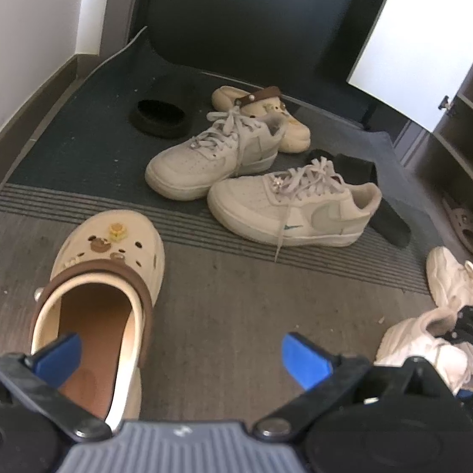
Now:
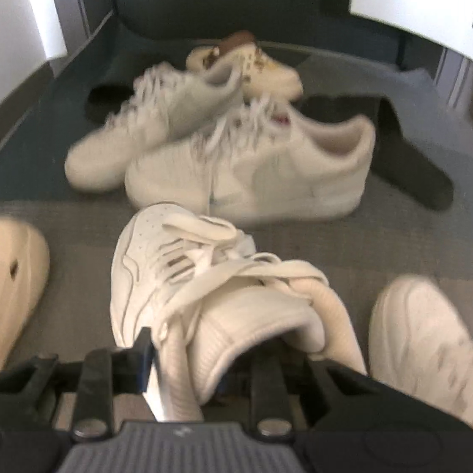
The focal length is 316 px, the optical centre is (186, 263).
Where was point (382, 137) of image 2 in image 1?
hidden
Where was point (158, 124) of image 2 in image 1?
[234, 155]
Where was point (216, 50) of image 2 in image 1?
[251, 96]
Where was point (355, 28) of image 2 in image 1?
[339, 91]
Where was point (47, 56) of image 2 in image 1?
[76, 51]
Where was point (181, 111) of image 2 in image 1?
[250, 150]
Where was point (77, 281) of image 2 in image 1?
[183, 277]
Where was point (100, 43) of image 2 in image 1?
[130, 54]
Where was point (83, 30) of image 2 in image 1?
[122, 38]
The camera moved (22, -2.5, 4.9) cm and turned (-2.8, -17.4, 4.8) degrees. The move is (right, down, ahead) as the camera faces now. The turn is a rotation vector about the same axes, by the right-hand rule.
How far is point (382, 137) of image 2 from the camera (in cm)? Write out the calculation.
Match in image 1: hidden, so can't triangulate
Estimated depth ≈ 37.4 cm
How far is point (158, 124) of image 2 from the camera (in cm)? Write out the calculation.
Match in image 1: (234, 155)
Lens distortion: too large to triangulate
Estimated depth ≈ 34.6 cm
